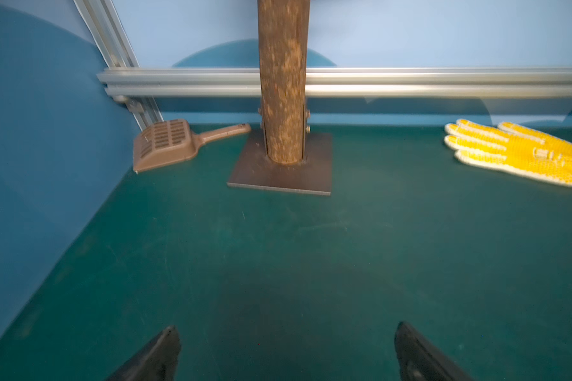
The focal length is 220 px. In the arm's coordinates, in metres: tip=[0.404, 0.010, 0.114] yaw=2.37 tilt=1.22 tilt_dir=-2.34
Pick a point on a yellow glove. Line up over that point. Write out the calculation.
Yellow glove: at (519, 150)
Spot straight below the gripper: (289, 361)
Offset right in the image ≈ 0.337 m
Offset up in the image ≈ 0.232 m
Image right, in the arm's axes = (cos(yaw), sin(yaw)) = (cos(2.37), sin(2.37)) = (-0.717, 0.697)
Image up, in the arm's axes = (-sin(yaw), cos(yaw)) = (-0.697, -0.717)
Move = offset right × image right + offset up × image up = 0.337 × (-0.717, 0.697) + 0.232 × (-0.697, -0.717) = (-0.403, 0.069) m
New position = tip + move = (0.404, 0.010) + (-0.403, 0.069) = (0.001, 0.079) m
Length of the move = √((-0.403)² + 0.069²) = 0.409 m
Lined up before the move (within 0.02 m)? 0.409 ≥ 0.02, so no
